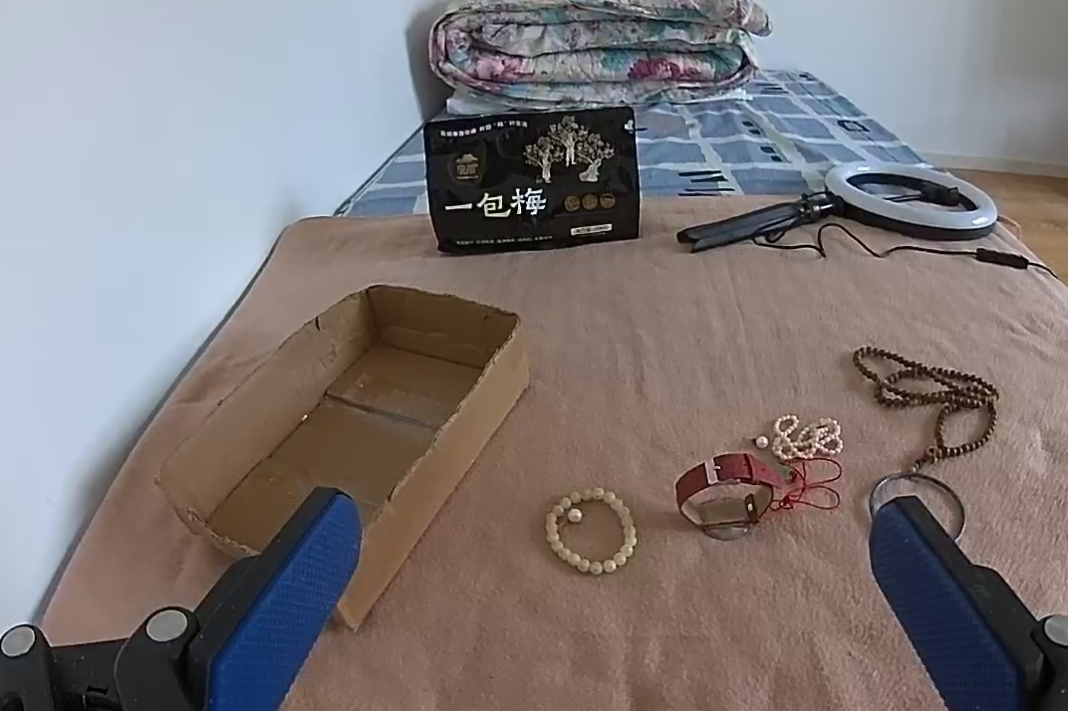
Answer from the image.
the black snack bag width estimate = 15.2 cm.
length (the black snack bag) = 23.4 cm.
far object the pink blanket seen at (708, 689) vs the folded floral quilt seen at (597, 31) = The folded floral quilt.
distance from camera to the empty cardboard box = 43.7 cm.
